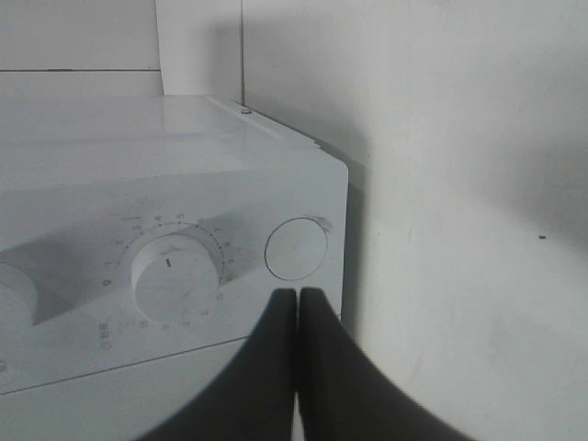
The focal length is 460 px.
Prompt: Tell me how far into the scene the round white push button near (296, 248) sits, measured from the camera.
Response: 23.6cm

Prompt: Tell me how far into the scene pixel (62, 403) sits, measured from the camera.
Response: 21.4cm

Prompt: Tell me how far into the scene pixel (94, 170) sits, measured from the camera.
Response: 20.4cm

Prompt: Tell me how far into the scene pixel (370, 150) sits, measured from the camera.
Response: 24.9cm

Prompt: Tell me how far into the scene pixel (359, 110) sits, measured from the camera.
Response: 25.5cm

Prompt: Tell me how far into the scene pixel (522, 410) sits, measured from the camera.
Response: 16.7cm

